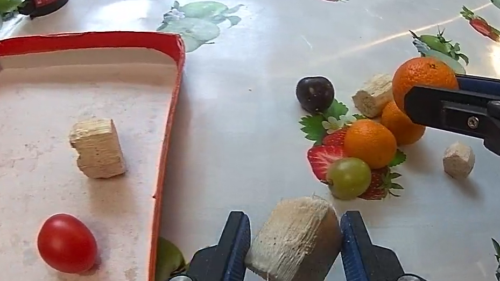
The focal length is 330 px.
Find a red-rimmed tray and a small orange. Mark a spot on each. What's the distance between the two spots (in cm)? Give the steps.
Red-rimmed tray: at (21, 94), depth ~ 20.9 cm
Small orange: at (368, 140), depth ~ 20.9 cm
Difference in the image plane ~ 28.0 cm
Depth difference = 20.9 - 20.9 = 0.0 cm
Total distance = sqrt(difference in the image plane**2 + depth difference**2) = sqrt(28.0**2 + 0.0**2) = 28.0 cm
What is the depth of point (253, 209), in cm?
19.4
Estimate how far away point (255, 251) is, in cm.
10.1
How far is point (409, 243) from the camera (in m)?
0.196
